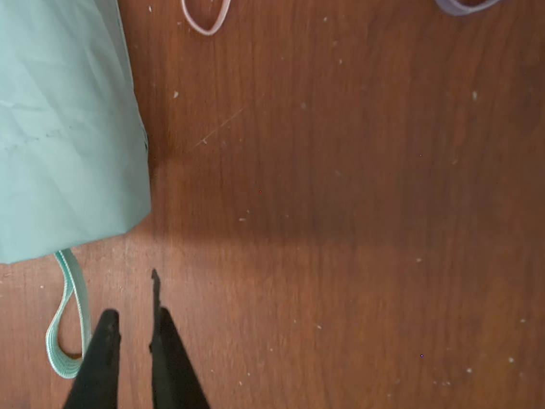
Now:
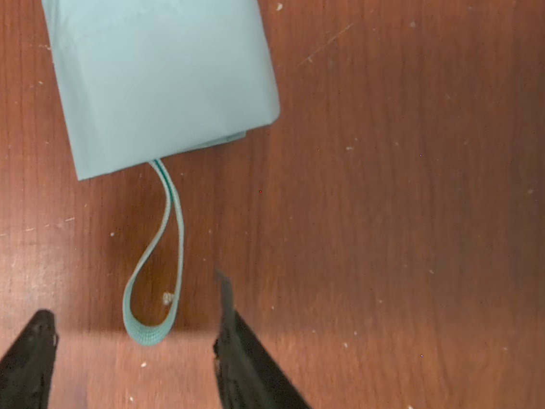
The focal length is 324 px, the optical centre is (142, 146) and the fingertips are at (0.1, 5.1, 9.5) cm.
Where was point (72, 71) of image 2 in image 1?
out of view
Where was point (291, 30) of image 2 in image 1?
[186, 115]
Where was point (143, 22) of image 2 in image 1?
[20, 152]
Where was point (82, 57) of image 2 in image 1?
out of view
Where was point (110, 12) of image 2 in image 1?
out of view
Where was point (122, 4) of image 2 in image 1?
[4, 137]
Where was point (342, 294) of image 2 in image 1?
[237, 342]
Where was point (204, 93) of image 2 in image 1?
[68, 210]
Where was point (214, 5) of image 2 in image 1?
[73, 137]
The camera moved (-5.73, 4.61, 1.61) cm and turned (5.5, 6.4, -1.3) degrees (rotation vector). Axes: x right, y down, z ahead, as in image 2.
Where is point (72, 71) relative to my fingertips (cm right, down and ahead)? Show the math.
In image 1: out of view, so can't triangulate
Depth by eye ~ 10.3 cm
Right of the camera ~ -2.2 cm
Down from the camera ~ -2.2 cm
From the fingertips = (right, down, depth) - fingertips = (-2.2, -2.2, 10.3) - (0.1, 5.1, 9.5) = (-2.3, -7.3, 0.8) cm
Between the fingers? no
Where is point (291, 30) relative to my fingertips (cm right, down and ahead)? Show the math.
In image 1: (186, 115)
Lens distortion: small
Without the rotation = (186, 115) rotated by (-5.5, -6.4, 1.3) degrees = (150, 147)
Shift in x = 150 - 291 = -141 px
Pixels from centre = 150 - 142 = 8 px
Depth = (focal length * move right - pixels from centre * move ahead) / shift = (324 * (-5.73) - 8 * 1.61) / (-141) = (-1856.52 - 12.88) / (-141) = -1869.4 / (-141) = 13.3 cm
Right of the camera ~ 6.1 cm
Down from the camera ~ -4.4 cm
From the fingertips = (right, down, depth) - fingertips = (6.1, -4.4, 13.3) - (0.1, 5.1, 9.5) = (6.0, -9.5, 3.8) cm
Between the fingers? no
